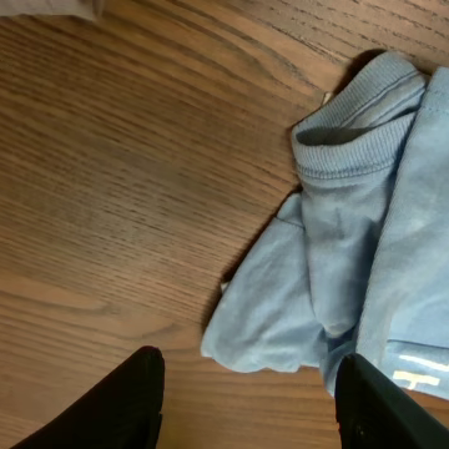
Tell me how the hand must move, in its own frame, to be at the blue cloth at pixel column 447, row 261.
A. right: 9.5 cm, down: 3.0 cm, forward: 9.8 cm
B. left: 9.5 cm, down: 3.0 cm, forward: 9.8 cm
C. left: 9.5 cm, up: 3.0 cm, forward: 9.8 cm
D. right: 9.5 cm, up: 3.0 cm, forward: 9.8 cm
A

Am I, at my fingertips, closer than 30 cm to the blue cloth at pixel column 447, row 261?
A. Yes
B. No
A

